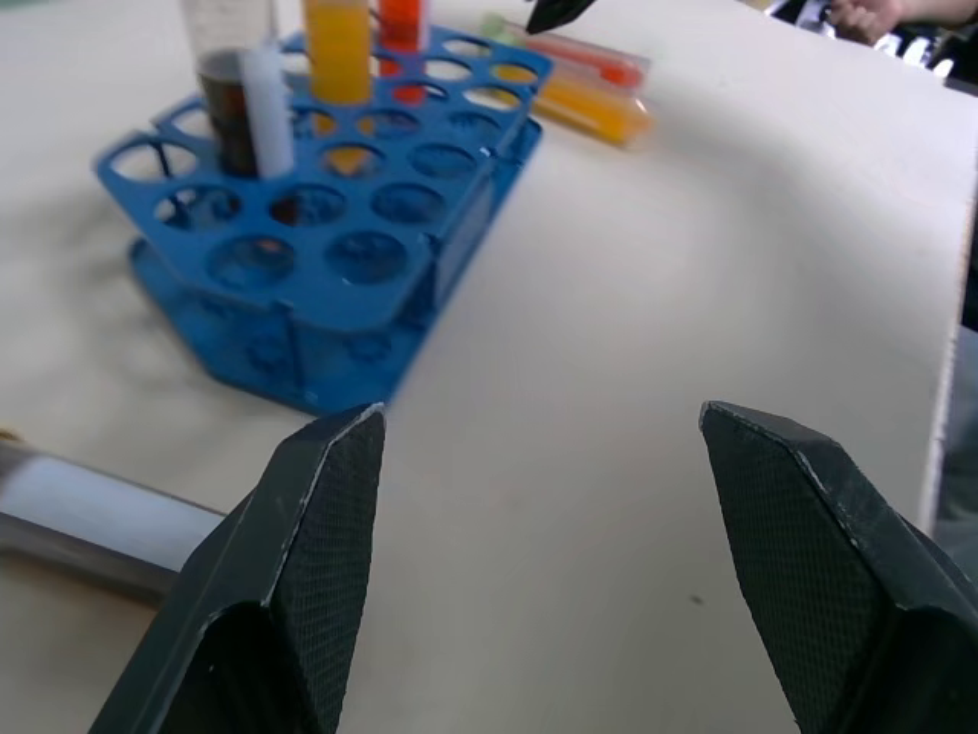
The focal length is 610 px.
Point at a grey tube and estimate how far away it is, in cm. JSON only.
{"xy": [92, 520], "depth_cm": 15.5}
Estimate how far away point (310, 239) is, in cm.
20.7
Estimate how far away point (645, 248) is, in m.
0.31
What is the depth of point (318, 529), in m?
0.07
